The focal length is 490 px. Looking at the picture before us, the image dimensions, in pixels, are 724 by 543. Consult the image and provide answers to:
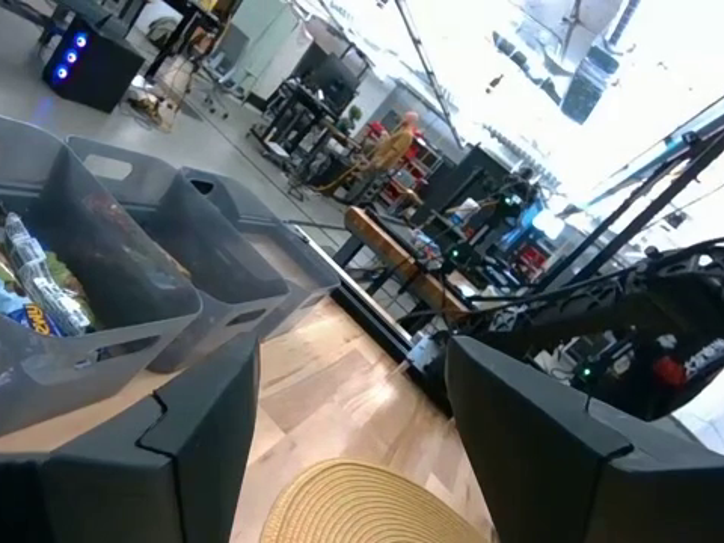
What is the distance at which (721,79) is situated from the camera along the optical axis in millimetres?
3581

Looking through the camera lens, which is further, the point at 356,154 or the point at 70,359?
the point at 356,154

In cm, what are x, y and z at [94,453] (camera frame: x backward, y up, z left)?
(-5.4, -2.1, 3.1)

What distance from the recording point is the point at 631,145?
4.224 metres

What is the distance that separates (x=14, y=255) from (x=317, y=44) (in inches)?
188.64

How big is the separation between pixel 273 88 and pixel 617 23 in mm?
2920

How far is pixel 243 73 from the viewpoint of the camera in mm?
4786

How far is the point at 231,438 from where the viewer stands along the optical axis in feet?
0.261

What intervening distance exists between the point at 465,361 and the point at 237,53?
527.0 cm

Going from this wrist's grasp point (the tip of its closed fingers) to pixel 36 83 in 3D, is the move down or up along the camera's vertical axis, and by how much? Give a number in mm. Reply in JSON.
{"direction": "up", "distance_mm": 1178}

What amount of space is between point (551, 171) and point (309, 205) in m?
2.195

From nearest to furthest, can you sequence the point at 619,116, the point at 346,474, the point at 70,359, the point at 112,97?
the point at 70,359 < the point at 346,474 < the point at 112,97 < the point at 619,116

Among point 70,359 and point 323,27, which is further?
point 323,27

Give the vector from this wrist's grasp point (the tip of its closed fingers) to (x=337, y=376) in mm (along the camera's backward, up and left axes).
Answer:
(-473, -105, 31)

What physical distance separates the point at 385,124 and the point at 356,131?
0.971ft

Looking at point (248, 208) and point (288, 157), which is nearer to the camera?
point (248, 208)

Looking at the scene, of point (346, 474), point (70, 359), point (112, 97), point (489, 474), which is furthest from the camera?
point (112, 97)

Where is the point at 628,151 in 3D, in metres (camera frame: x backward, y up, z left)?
(-4.254, 0.998, -2.202)

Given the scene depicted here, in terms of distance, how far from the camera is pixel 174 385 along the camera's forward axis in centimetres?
7.5

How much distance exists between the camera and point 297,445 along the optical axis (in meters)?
0.415

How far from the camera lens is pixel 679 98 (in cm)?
386.1

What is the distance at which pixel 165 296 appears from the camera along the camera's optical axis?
13.07 inches

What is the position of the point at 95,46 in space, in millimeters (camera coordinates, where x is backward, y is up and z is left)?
(-2911, 1415, 1668)

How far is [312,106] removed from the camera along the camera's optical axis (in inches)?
173.94

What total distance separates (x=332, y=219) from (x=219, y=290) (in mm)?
3869

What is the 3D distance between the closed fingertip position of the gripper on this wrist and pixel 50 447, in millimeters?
234

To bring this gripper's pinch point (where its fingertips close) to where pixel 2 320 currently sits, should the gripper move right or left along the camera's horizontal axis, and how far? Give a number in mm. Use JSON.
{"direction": "left", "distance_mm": 169}
